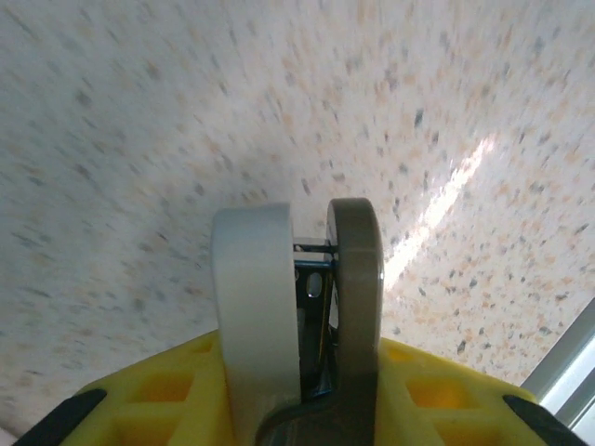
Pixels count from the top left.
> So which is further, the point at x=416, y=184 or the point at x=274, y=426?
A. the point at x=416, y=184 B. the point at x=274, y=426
A.
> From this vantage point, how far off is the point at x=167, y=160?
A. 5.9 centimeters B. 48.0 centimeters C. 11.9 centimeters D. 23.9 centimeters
C.
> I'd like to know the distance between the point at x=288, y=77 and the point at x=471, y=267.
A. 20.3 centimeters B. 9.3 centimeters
B.
